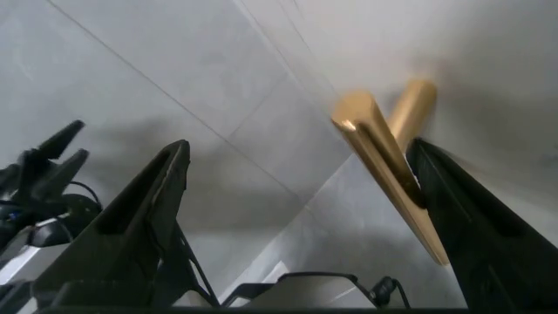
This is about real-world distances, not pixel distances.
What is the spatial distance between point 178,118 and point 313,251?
1.729ft

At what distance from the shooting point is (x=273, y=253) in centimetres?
89.3

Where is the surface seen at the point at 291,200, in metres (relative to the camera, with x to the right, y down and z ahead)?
(0.039, 0.132, 0.854)

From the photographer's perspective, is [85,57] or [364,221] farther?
[364,221]

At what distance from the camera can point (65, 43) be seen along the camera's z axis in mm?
440

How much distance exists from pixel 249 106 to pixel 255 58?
105mm

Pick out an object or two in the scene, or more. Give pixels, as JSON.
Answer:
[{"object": "handle", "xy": [384, 166]}]

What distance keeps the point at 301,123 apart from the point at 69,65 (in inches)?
19.25

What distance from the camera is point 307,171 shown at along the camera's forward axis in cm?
83.2

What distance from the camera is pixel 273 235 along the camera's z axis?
0.90 meters

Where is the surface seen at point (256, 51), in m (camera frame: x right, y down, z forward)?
(-0.046, -0.216, 0.591)

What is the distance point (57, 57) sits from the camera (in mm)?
444

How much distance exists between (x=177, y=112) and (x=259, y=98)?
181 mm

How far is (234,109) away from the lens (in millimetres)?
628

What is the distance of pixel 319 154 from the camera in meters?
0.82

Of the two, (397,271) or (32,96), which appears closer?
(32,96)

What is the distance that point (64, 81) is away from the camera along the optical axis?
463mm
